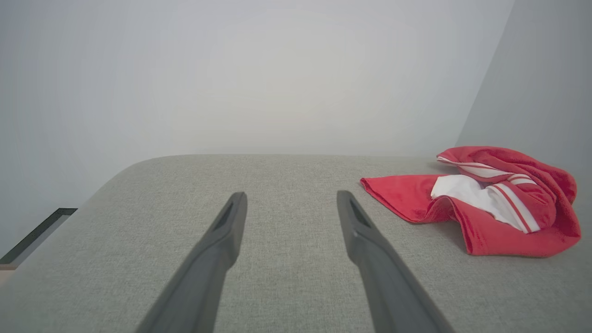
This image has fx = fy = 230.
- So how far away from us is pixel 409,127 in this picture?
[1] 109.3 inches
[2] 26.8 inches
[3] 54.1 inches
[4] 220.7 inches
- 2
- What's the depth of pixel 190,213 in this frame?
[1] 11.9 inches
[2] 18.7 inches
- 1
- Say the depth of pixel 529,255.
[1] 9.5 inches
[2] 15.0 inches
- 1
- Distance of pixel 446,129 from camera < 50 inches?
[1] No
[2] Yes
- 2
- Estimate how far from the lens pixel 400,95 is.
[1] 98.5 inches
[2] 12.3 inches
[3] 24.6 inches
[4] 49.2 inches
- 3
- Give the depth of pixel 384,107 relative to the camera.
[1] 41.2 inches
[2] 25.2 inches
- 2
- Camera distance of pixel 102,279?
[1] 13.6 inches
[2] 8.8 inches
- 2
